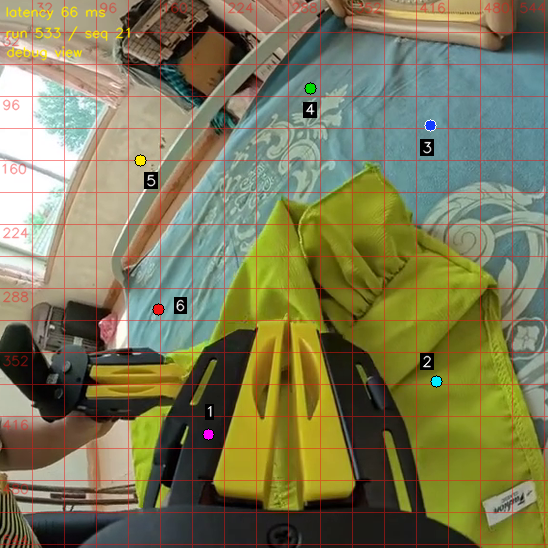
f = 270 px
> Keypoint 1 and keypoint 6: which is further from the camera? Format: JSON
{"result": "keypoint 6"}
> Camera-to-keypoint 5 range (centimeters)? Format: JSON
{"result_cm": 265.6}
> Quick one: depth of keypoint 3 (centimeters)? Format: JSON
{"result_cm": 23.5}
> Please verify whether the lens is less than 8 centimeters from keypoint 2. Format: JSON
{"result": false}
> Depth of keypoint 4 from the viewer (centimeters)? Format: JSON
{"result_cm": 41.9}
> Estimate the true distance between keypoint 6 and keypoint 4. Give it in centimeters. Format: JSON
{"result_cm": 50.8}
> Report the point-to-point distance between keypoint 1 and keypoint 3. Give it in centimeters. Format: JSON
{"result_cm": 32.2}
